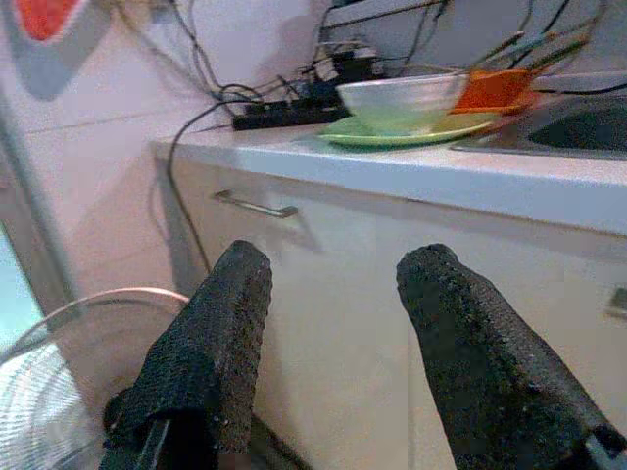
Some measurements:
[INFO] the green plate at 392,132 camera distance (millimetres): 464
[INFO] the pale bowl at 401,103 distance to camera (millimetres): 430
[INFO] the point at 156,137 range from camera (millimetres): 836
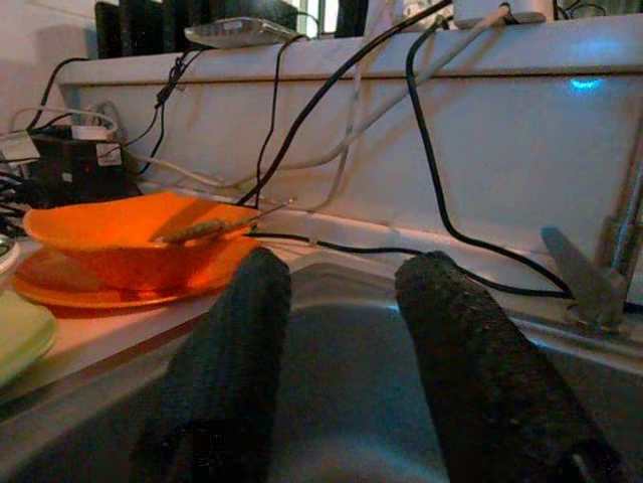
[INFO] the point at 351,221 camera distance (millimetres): 463
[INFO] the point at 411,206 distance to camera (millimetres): 421
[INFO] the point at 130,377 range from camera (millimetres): 242
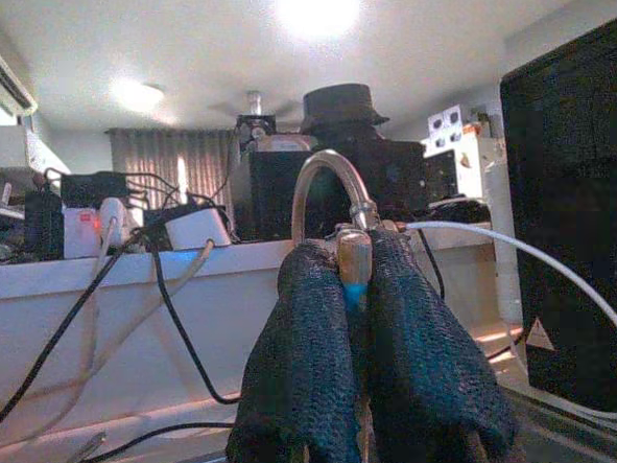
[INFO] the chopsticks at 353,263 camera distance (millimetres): 77
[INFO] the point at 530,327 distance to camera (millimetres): 571
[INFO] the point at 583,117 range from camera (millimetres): 469
